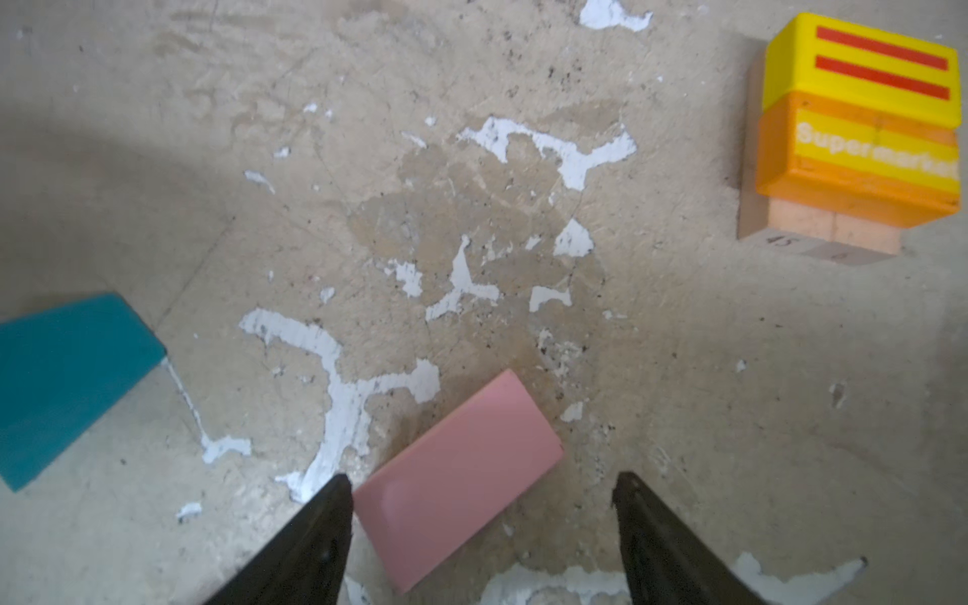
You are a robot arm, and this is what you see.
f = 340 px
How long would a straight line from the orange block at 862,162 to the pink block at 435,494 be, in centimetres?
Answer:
16.4 centimetres
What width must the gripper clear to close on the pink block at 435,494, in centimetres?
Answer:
3.0 centimetres
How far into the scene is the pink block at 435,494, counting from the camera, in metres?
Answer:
0.101 metres
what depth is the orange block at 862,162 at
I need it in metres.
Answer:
0.108 metres
